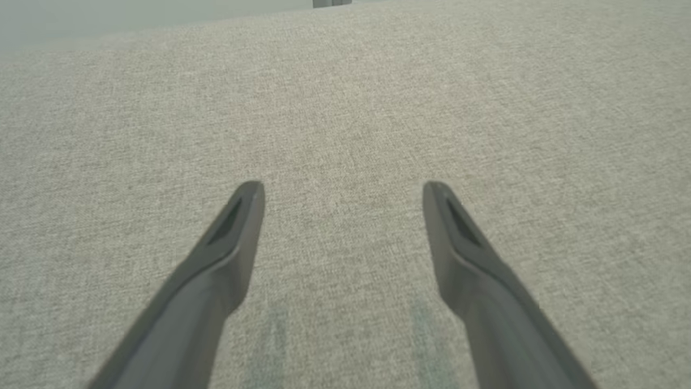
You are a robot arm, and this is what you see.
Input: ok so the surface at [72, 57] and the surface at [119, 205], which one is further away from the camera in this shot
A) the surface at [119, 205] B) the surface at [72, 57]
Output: B) the surface at [72, 57]
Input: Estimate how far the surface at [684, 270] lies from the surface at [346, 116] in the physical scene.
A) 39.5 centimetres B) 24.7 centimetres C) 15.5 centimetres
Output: C) 15.5 centimetres
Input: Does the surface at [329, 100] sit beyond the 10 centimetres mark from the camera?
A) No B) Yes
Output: B) Yes
